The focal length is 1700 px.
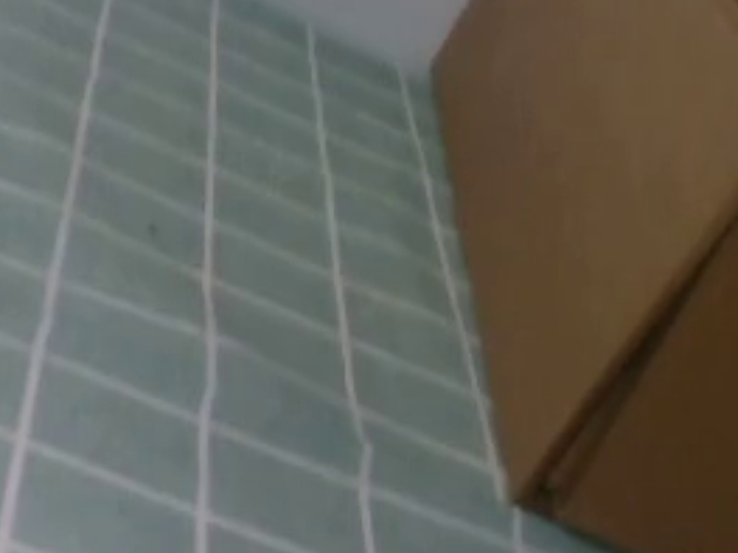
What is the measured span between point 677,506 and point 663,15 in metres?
0.164

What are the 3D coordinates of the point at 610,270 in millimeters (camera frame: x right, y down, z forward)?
(71, -2, 512)

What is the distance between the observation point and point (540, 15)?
0.688 metres

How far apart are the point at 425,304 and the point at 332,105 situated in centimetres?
15.1

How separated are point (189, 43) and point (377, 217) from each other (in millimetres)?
122

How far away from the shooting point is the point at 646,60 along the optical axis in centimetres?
56.0

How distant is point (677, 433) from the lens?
19.17 inches

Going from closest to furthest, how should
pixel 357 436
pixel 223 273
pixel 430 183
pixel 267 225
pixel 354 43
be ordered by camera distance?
pixel 357 436 < pixel 223 273 < pixel 267 225 < pixel 430 183 < pixel 354 43

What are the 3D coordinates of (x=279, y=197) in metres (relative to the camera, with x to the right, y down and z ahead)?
(-0.032, -0.028, 0.608)

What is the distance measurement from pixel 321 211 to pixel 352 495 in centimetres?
17.4

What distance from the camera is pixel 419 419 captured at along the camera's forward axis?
52.1 centimetres

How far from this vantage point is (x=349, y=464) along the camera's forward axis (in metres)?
0.478

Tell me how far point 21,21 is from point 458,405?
226mm

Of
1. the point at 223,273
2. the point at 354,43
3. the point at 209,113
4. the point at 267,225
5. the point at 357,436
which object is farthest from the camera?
the point at 354,43

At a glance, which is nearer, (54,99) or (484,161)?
(54,99)

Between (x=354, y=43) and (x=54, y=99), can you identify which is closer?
(x=54, y=99)

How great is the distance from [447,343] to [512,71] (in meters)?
0.159

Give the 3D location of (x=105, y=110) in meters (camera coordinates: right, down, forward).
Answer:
(-0.093, -0.059, 0.597)

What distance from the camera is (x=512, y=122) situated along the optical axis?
660 millimetres

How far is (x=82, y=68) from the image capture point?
2.030 ft

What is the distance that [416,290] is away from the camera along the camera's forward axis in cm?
59.9

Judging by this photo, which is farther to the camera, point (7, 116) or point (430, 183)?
point (430, 183)

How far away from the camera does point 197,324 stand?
0.501 m
